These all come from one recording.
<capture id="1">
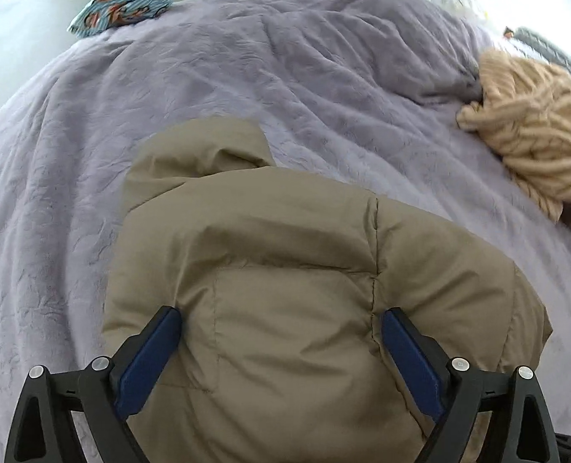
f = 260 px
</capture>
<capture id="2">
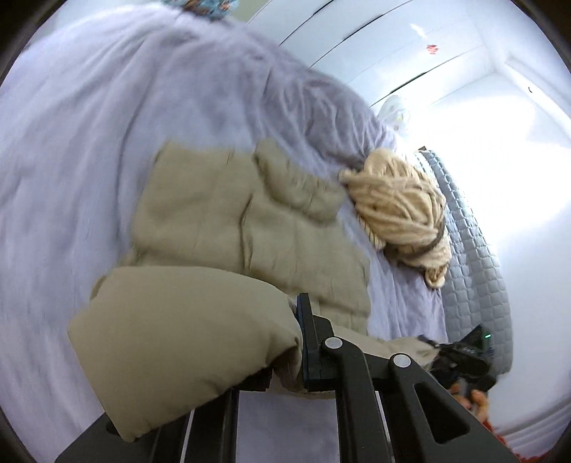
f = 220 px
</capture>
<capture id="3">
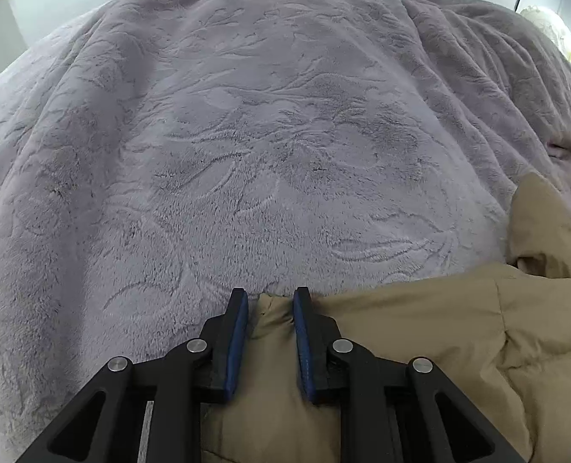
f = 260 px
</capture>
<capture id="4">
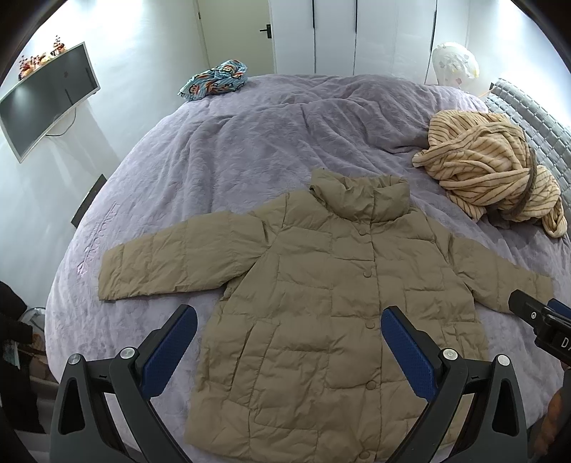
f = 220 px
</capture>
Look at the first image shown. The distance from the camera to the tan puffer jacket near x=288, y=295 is 106 mm.
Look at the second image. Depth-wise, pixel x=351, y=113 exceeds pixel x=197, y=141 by 358 mm.
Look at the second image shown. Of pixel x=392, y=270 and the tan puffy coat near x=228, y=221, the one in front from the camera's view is the tan puffy coat near x=228, y=221.
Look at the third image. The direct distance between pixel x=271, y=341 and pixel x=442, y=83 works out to 301 mm.
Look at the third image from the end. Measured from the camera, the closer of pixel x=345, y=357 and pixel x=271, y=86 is pixel x=345, y=357.
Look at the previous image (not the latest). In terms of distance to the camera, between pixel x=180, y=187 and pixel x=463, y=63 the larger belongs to pixel x=463, y=63.
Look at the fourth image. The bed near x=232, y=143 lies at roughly 650 mm from the camera.
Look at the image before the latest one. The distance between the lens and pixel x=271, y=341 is 89 mm.
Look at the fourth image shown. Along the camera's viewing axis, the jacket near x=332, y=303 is 371 mm out.
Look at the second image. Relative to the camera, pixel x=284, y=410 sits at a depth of 287 mm.
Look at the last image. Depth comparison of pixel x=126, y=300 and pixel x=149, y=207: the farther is pixel x=149, y=207.
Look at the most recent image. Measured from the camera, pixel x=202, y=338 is 341 mm away.
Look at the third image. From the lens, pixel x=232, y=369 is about 69 mm away.
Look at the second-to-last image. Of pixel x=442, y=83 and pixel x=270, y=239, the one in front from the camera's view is pixel x=270, y=239.
